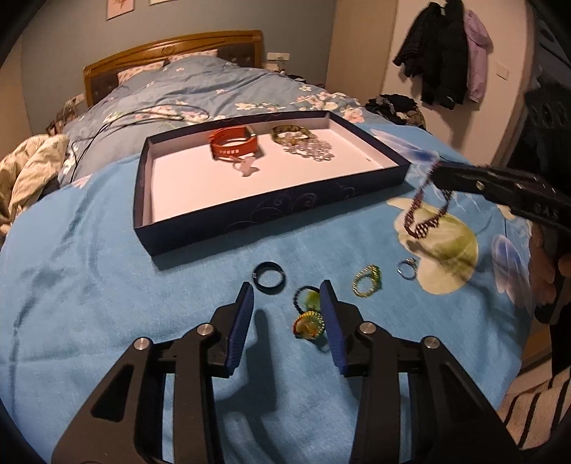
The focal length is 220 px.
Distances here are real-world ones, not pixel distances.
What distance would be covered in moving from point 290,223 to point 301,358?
11.1 centimetres

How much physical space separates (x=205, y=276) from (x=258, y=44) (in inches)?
93.44

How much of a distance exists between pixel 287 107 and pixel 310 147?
55.4 centimetres

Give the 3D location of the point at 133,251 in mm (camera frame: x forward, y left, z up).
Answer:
(151, 128, -17)

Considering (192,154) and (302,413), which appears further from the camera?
(192,154)

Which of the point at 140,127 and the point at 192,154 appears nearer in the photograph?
the point at 192,154

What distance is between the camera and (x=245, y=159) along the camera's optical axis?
0.820ft

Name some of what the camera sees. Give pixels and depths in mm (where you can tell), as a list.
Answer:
- black ring (269, 277)
- dark blue tray (271, 211): 180 mm
- silver ring (407, 268)
- orange watch (234, 145)
- purple bead bracelet (423, 214)
- gold-green ring (368, 280)

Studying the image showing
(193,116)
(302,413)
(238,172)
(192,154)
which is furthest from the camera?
(193,116)

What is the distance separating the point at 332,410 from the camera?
91 millimetres

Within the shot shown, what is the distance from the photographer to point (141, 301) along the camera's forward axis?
0.124 metres

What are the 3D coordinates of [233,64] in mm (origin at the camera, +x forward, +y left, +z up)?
(1500, 471, 1487)

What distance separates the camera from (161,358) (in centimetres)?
6.2

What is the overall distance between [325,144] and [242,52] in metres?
2.098

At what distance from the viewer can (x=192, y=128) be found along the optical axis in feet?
0.853

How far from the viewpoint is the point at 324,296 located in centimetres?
11.2

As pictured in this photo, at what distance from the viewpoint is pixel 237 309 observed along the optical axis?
9.2 cm

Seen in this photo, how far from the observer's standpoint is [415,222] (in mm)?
203
